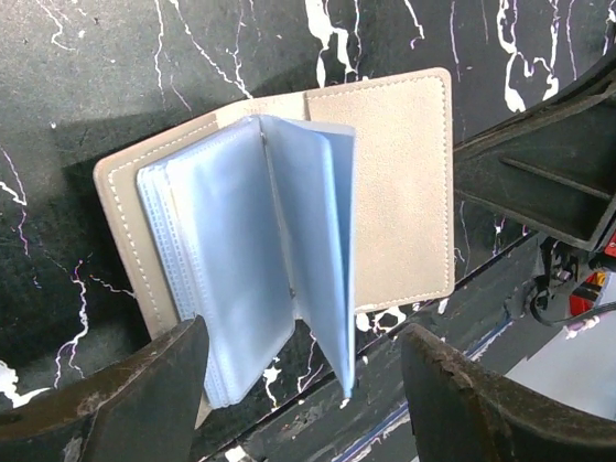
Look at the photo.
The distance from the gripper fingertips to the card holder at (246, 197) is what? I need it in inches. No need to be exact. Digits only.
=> 2
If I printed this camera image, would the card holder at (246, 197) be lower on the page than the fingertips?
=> no
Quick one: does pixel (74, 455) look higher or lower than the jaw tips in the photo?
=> lower
